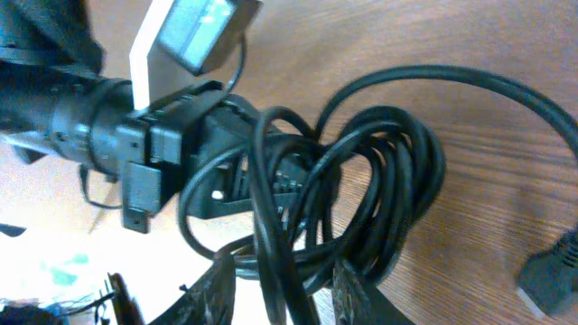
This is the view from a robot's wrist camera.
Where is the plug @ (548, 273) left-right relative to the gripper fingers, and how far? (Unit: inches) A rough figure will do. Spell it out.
Right by five inches.
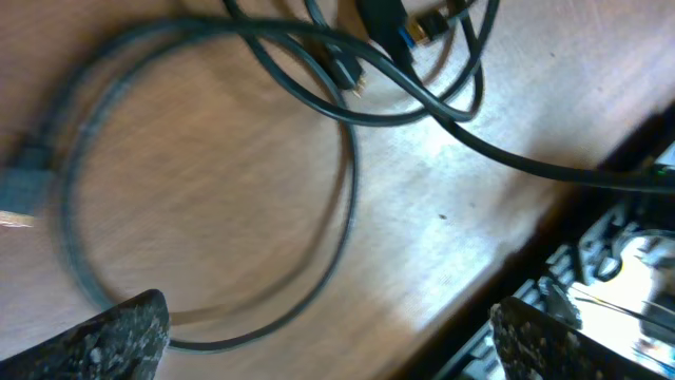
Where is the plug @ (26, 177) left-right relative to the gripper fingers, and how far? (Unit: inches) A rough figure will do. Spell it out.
Left by five inches.
